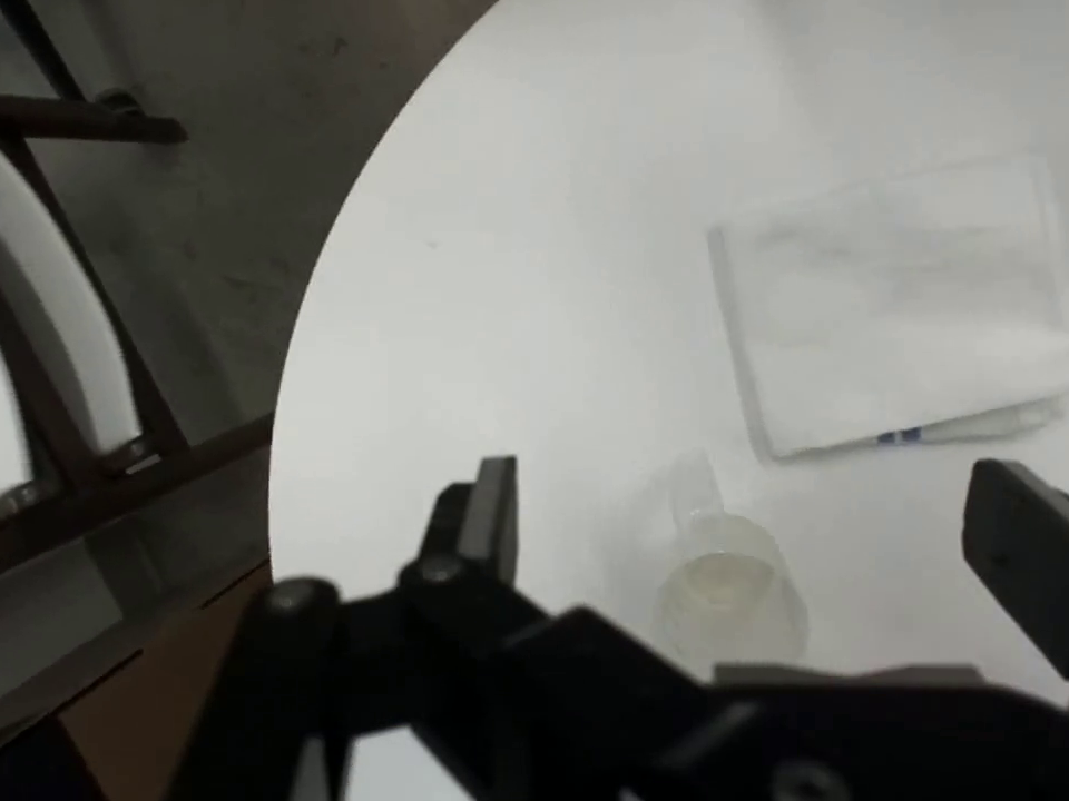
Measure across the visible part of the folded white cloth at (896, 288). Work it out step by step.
Physical size ≈ 14.1 cm
Endpoints: (875, 181), (925, 429)
Apparent size = sqrt((925 - 875)^2 + (429 - 181)^2) = 253 px
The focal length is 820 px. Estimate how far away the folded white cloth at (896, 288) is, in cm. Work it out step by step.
Depth = focal length * physical size / apparent size = 820 * 14.1 / 253 = 45.7 cm
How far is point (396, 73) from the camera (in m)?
1.314
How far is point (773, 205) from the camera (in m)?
0.468
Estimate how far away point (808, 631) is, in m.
0.518
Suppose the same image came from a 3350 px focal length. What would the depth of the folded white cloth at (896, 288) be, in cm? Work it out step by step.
Depth = focal length * physical size / apparent size = 3350 * 14.1 / 253 = 186.7 cm
